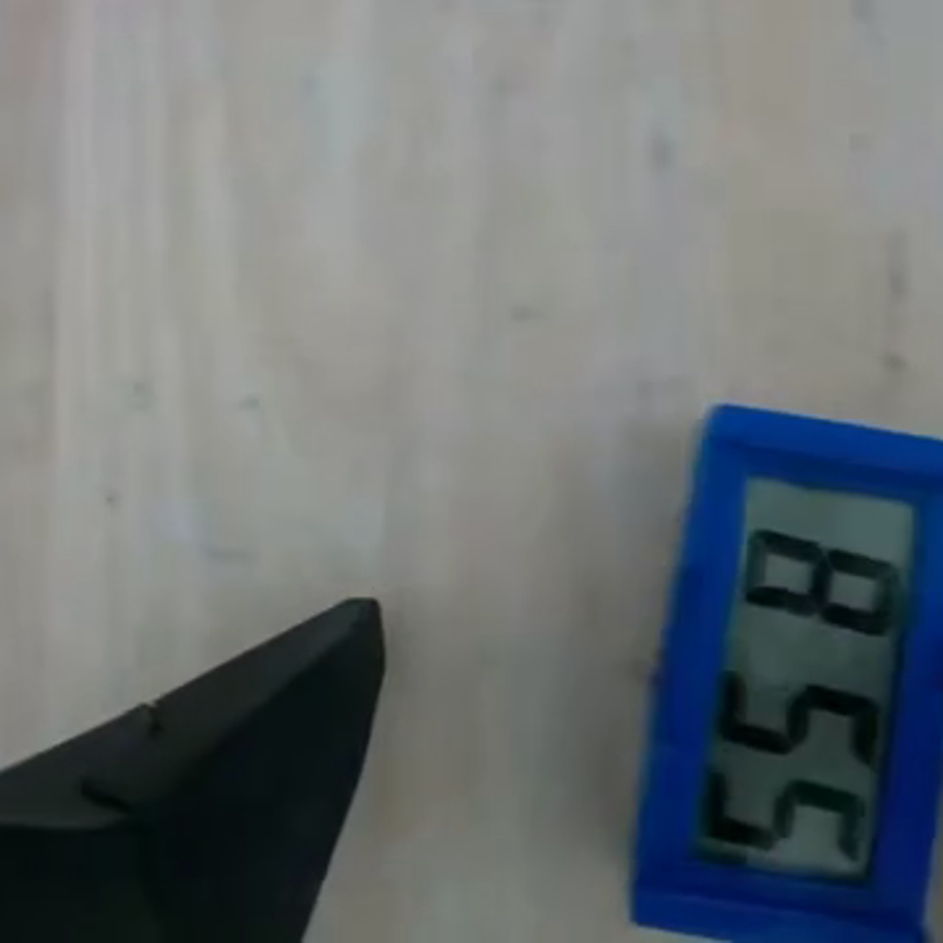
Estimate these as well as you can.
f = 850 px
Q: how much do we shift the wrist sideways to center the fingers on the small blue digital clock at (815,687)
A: Right by 0.019 m.
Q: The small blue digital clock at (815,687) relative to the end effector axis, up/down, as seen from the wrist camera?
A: Down by 0.005 m.
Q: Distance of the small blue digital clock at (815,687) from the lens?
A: 0.106 m.
